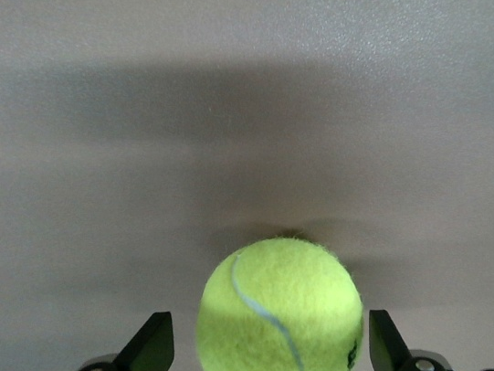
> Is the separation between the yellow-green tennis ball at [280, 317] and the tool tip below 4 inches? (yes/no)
yes
